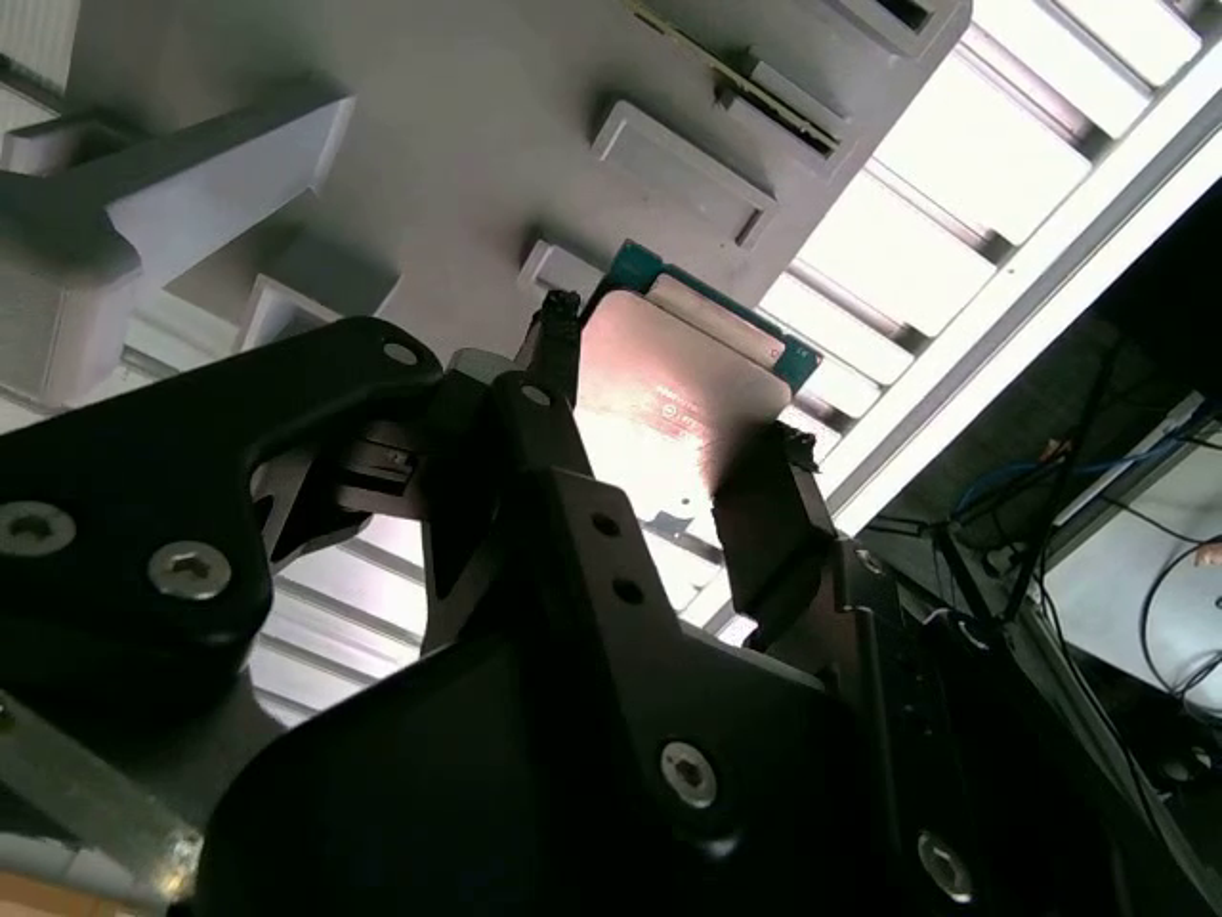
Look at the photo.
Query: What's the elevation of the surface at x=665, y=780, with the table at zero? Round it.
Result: 21 centimeters
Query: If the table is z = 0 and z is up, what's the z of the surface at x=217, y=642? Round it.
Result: 20 centimeters
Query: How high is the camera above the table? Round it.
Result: 24 centimeters
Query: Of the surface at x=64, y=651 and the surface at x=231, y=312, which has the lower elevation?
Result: the surface at x=231, y=312
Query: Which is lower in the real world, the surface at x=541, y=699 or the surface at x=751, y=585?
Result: the surface at x=751, y=585
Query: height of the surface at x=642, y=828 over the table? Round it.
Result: 21 centimeters
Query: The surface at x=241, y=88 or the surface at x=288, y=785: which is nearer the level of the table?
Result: the surface at x=241, y=88
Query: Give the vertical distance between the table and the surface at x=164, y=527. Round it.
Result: 19 centimeters
